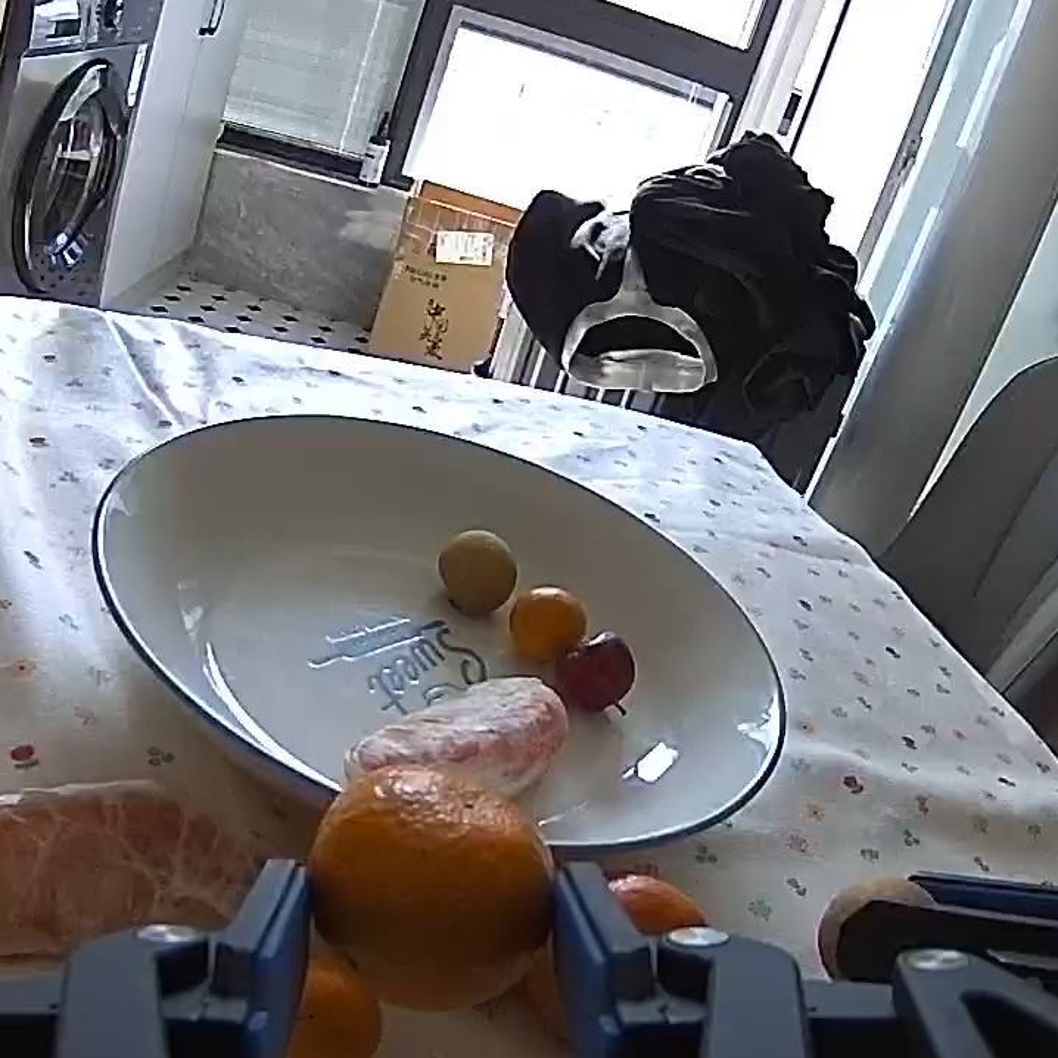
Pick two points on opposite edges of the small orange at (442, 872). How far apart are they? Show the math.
Actual span ≈ 3.2 cm
Endpoints: (350, 961), (514, 805)
Apparent span = √((514 − 350)² + (961 − 805)²) = 226 px
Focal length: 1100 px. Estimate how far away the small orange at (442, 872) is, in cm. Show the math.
Distance = focal length × actual span ÷ apparent span = 1100 × 3.2 ÷ 226 = 15.6 cm
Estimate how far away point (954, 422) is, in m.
1.277
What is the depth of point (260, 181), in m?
2.679
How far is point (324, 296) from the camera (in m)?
2.826
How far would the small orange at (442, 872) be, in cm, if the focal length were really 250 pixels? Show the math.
Distance = focal length × actual span ÷ apparent span = 250 × 3.2 ÷ 226 = 3.5 cm
